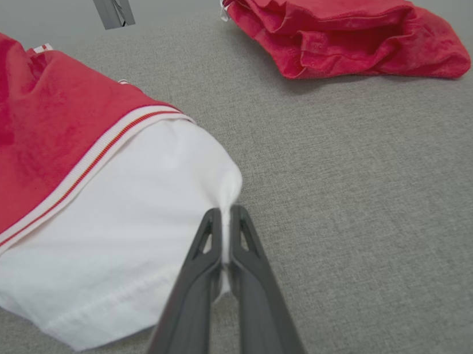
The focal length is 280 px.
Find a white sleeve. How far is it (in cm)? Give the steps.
Pixel: (125, 231)
Endpoints: (37, 326), (228, 154)
Size in pixels = √((228 - 37)² + (326 - 154)²) = 257 px
True size ≈ 11.0 cm
Distance from the camera = focal length × true size / size in pixels = 280 × 11.0 / 257 = 12.0 cm
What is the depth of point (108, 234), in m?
0.13
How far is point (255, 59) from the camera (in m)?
0.24
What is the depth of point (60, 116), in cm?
16.1
